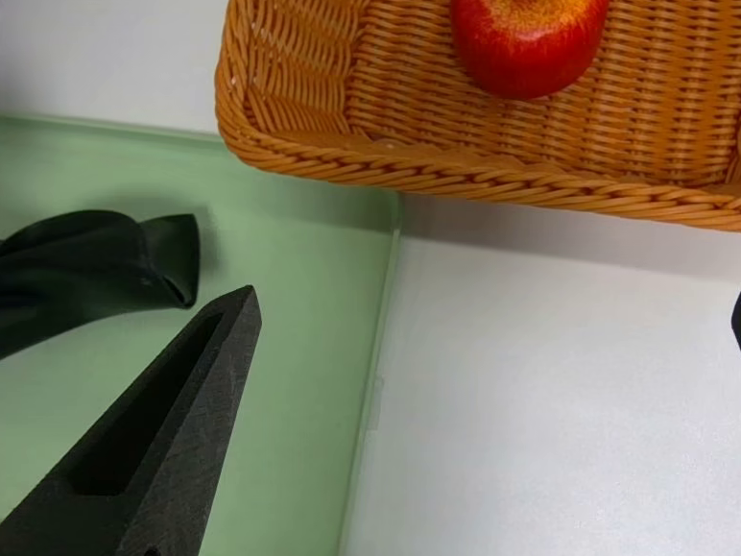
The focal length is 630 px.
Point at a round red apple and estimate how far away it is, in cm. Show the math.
Location: (530, 31)
Edge pixels: (453, 41), (599, 41)
Size in the image = 599 − 453 = 146 px
Physical size ≈ 7.0 cm
Distance = focal length × physical size ÷ size in the image = 630 × 7.0 ÷ 146 = 30.2 cm
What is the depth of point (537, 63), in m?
0.294
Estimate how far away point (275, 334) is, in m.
0.377
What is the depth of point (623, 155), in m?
0.344
